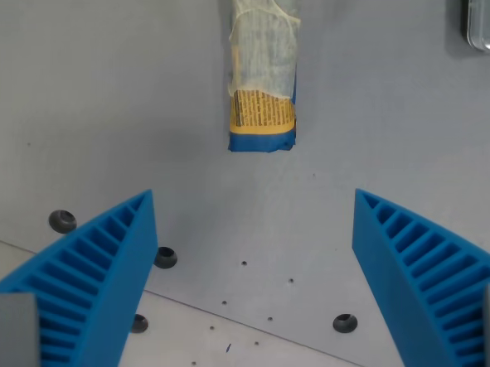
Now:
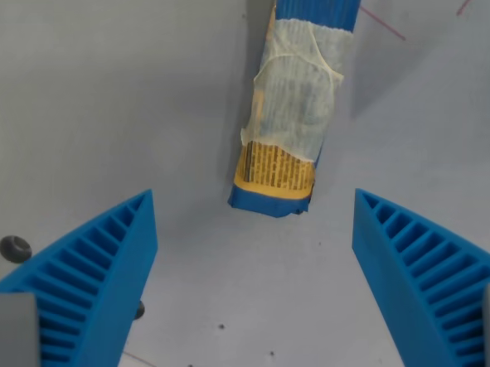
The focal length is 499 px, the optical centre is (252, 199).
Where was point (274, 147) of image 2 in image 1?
[255, 91]
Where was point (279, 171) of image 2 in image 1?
[263, 111]
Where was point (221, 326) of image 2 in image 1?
[244, 263]
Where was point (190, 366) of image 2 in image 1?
[224, 302]
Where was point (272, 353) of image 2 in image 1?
[291, 280]
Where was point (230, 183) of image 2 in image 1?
[227, 133]
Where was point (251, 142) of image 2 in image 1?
[236, 92]
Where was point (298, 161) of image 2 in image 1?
[277, 99]
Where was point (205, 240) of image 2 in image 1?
[216, 188]
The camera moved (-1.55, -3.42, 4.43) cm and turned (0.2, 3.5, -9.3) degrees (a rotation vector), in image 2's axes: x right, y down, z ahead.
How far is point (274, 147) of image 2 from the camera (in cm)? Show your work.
Same point in image 1: (255, 91)
Lens distortion: small
With the camera's turn undone = (255, 91) rotated by (-0.2, -3.5, 9.3) degrees = (242, 92)
Disparity in y = 92 - 147 = -55 px
Pixels from centre = 92 - 199 = -107 px
Depth = (focal length * move down - pixels from centre * move ahead) / disparity = (499 * (-3.42) - (-107) * 4.43) / (-55) = (-1706.58 - (-474.01)) / (-55) = -1232.57 / (-55) = 22.4 cm
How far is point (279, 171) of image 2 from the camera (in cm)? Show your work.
Same point in image 1: (263, 111)
Lens distortion: small
With the camera's turn undone = (263, 111) rotated by (-0.2, -3.5, 9.3) degrees = (247, 113)
Disparity in y = 113 - 171 = -58 px
Pixels from centre = 113 - 199 = -86 px
Depth = (focal length * move down - pixels from centre * move ahead) / disparity = (499 * (-3.42) - (-86) * 4.43) / (-58) = (-1706.58 - (-380.98)) / (-58) = -1325.6 / (-58) = 22.9 cm
